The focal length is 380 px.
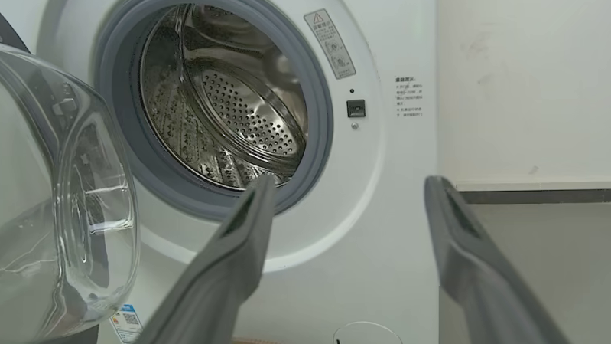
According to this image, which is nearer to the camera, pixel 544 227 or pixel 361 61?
pixel 361 61

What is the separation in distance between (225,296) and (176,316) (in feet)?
0.036

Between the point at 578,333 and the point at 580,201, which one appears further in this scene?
the point at 580,201

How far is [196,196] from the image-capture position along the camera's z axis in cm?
60.3

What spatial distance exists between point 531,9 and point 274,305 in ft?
2.837

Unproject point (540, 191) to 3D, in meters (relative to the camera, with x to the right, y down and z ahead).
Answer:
(0.667, 0.057, 1.009)

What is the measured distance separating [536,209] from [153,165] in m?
0.973

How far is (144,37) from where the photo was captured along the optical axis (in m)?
0.537

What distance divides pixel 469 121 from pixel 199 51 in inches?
27.86

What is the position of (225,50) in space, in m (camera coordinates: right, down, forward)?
(-0.178, -0.272, 0.857)

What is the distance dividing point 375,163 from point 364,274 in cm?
17.2

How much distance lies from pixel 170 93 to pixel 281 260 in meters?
0.479

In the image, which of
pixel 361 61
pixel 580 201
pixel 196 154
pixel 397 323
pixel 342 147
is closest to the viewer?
pixel 361 61

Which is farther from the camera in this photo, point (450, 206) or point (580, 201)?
point (580, 201)

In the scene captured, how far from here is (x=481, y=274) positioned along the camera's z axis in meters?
0.075

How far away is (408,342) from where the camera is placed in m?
0.581

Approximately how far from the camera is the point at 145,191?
598 mm

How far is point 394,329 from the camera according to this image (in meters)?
0.576

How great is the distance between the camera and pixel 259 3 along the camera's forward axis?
0.428m

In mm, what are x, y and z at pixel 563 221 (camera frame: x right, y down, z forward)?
(684, 133, 935)

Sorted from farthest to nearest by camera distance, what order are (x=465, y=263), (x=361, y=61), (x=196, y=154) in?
(x=196, y=154) > (x=361, y=61) > (x=465, y=263)

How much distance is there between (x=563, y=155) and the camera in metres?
0.952

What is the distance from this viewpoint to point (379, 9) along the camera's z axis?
38.0 cm
